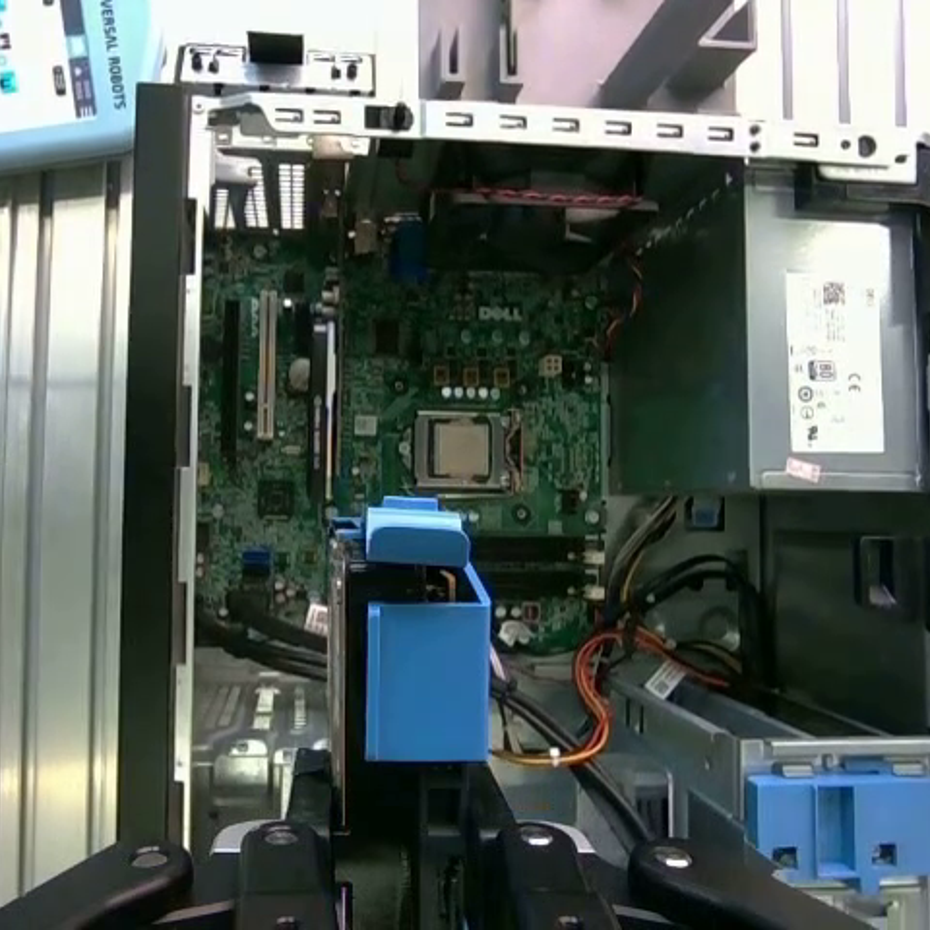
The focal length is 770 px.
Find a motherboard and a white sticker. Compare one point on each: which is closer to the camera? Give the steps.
Motherboard: at (367, 378), depth ≈ 45.7 cm
White sticker: at (832, 314), depth ≈ 33.0 cm
Compare the depths: 33.0 < 45.7
Closer to the camera: white sticker
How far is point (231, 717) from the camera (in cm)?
36.5
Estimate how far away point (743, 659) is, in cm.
46.3
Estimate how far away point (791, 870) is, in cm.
30.3
